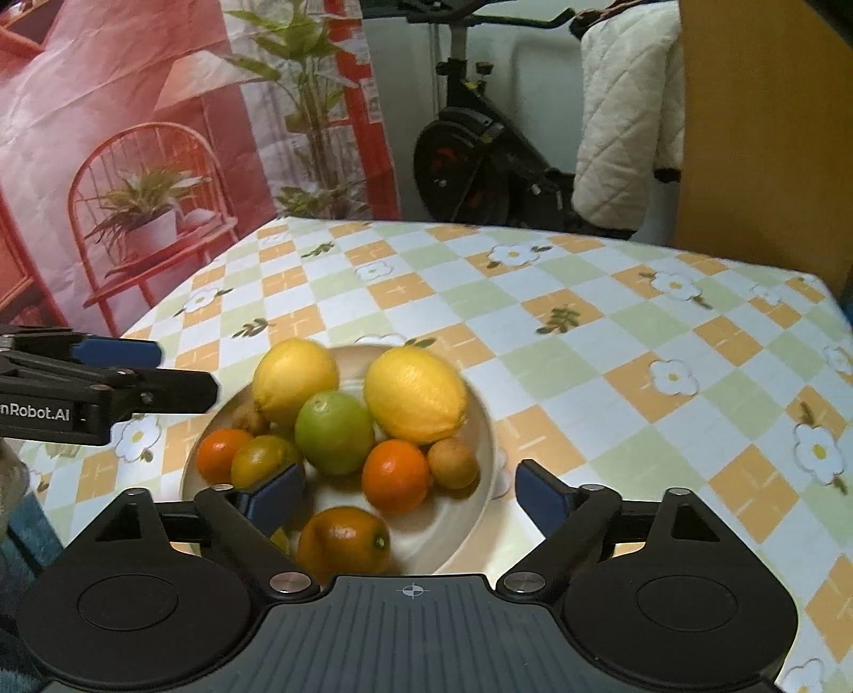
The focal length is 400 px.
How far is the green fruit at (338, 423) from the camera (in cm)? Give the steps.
Actual span ≈ 4.6 cm
Edge pixels: (315, 466), (354, 397)
Span in the image = √((354 - 315)² + (466 - 397)²) = 79 px
Distance from the camera = focal length · actual span / span in the image = 400 · 4.6 / 79 = 23.3 cm
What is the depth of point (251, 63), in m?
0.712
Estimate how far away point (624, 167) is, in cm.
60.6
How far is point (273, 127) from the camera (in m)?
0.850
